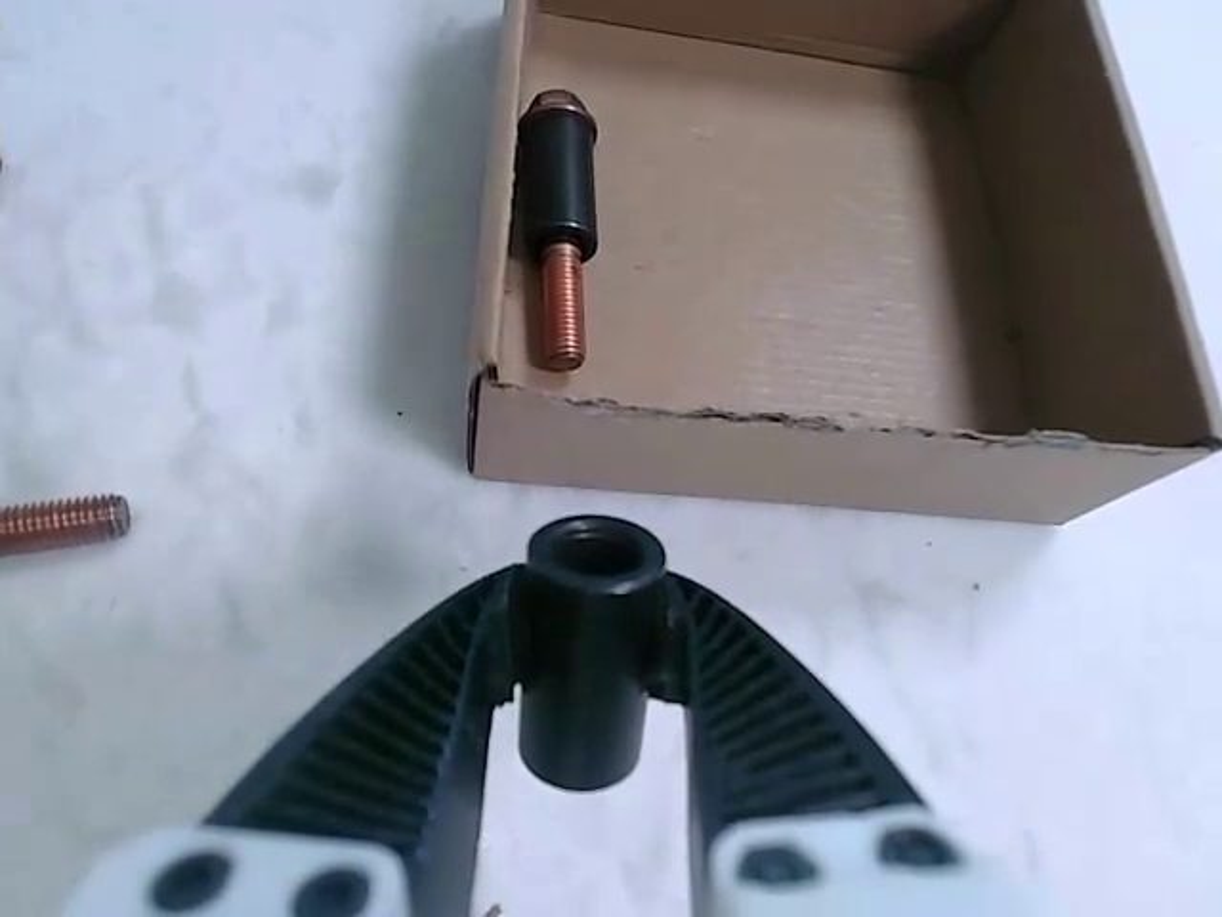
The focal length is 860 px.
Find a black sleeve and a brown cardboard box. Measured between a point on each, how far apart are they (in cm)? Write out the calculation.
Black sleeve: at (594, 660), depth: about 12.1 cm
Brown cardboard box: at (766, 459), depth: about 17.9 cm
Difference across the image: about 4.4 cm
Depth difference = 17.9 - 12.1 = 5.8 cm
Straight-line distance = sqrt(difference across the image^2 + depth difference^2) = sqrt(4.4^2 + 5.8^2) = 7.3 cm
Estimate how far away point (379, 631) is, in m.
0.181
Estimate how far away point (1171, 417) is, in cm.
18.4
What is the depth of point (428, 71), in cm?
23.9
